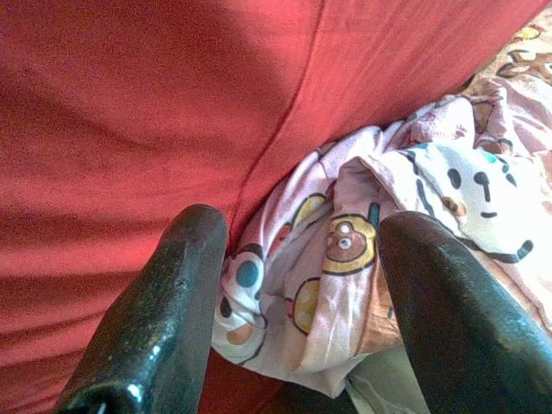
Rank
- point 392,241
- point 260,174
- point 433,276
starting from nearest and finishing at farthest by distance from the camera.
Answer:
1. point 433,276
2. point 392,241
3. point 260,174

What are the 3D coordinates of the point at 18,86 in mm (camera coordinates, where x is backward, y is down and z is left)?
(-99, -35, 73)

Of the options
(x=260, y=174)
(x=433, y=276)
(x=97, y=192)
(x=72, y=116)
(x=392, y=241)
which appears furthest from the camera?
(x=260, y=174)

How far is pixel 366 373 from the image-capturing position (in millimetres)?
420

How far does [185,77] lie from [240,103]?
0.142ft

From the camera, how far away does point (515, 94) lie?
26.70 inches

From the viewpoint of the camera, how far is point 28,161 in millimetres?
120

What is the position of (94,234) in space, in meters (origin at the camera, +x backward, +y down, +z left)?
(-0.177, 0.014, 0.092)

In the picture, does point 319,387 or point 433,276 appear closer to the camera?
point 433,276

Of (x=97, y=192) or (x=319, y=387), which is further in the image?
(x=319, y=387)

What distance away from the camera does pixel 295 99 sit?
0.207m

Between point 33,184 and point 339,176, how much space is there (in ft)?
1.084

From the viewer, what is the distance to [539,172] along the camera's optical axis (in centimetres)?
47.1

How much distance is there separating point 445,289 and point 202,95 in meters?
0.123

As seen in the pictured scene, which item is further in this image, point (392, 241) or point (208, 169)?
point (208, 169)

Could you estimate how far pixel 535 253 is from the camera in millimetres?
388

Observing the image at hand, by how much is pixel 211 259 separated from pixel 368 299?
0.941 ft

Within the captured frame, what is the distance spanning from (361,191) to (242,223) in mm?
142

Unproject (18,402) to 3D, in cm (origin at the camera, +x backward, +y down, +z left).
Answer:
(-27.3, 15.3, 20.1)

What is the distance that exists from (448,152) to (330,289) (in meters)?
0.224

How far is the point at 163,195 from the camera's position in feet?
0.645

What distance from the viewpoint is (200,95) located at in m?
0.149

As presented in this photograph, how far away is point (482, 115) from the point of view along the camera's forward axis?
24.18 inches
